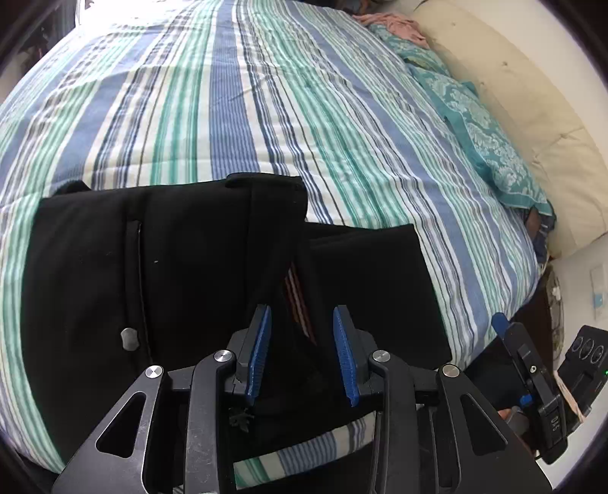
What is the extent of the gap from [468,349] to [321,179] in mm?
319

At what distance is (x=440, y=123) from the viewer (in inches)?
20.87

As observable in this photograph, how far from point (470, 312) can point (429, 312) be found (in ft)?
0.399

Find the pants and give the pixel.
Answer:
[159, 266]

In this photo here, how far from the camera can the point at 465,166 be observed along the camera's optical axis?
47.7cm

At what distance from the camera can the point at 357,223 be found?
0.255 m

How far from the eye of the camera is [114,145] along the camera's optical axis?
0.603ft

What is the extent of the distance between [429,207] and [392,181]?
0.259 ft

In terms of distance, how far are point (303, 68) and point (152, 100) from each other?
325 millimetres

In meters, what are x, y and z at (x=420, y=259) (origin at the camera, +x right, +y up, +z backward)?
(0.140, -0.009, -0.251)

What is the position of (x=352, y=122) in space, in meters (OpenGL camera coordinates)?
(0.088, 0.221, -0.354)

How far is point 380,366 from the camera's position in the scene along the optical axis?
7.0 cm

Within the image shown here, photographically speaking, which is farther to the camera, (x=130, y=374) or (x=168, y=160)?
(x=168, y=160)

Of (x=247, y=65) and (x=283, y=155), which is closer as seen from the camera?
(x=283, y=155)

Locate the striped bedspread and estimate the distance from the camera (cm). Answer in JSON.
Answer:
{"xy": [266, 114], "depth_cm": 28.4}

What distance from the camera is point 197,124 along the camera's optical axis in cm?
23.5

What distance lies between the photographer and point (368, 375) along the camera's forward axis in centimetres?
7.0

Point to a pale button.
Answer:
(129,338)

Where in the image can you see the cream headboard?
(512,87)

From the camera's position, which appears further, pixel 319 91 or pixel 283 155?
pixel 319 91

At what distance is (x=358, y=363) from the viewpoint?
2.90 inches
